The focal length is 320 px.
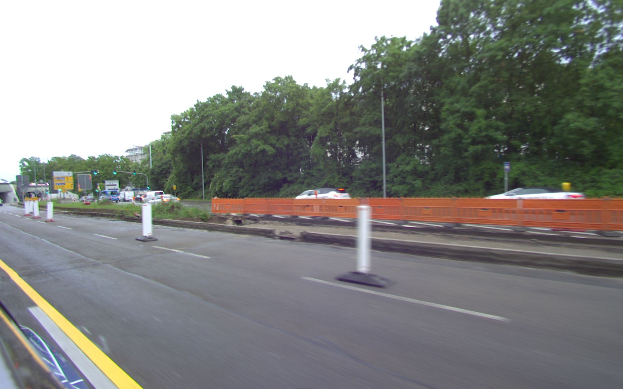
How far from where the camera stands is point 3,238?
1366 cm

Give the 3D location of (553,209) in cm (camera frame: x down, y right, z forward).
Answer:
(51, 788, 1032)

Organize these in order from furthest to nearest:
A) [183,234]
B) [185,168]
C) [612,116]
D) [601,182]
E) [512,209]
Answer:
[185,168] → [612,116] → [601,182] → [183,234] → [512,209]

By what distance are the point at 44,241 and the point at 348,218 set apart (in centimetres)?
1238

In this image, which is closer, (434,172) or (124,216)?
(124,216)

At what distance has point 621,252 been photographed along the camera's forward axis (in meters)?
8.15

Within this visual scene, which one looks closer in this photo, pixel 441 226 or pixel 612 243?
pixel 612 243

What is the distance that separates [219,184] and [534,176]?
3933 cm

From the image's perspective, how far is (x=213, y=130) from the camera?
49.9 meters

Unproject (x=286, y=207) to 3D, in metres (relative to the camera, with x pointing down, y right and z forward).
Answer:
(0.80, -1.15, 18.46)

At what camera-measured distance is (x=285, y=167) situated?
4141 centimetres

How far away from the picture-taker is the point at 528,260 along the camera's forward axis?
22.4 feet

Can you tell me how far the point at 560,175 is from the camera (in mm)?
21225

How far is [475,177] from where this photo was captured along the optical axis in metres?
24.8

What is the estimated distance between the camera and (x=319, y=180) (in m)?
35.6

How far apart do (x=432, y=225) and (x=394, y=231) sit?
1.66m

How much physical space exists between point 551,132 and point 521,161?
98.0 inches

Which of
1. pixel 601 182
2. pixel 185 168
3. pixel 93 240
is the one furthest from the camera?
pixel 185 168

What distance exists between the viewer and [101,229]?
16442 mm

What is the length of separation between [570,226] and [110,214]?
1102 inches

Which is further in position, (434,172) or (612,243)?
(434,172)

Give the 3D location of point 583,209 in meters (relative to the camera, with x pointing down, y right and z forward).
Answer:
(0.46, 8.42, 9.83)

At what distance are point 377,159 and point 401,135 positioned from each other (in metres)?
5.71
